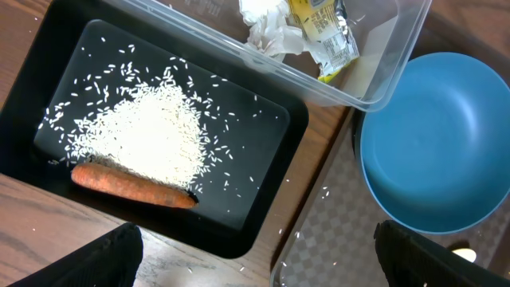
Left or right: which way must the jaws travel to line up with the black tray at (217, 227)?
left
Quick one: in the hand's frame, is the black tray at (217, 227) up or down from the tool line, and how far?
Down 15.0 cm.
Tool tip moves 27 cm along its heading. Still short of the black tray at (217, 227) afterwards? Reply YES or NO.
NO.
